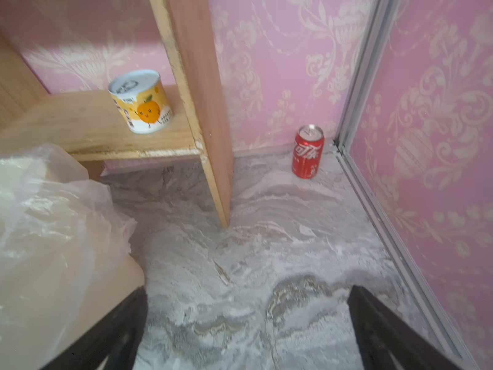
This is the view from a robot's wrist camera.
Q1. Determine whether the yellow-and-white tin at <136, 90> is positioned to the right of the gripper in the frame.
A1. No.

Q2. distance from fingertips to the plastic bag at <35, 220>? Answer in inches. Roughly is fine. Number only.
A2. 7

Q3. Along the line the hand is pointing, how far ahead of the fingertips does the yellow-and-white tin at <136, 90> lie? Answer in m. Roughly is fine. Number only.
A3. 0.25

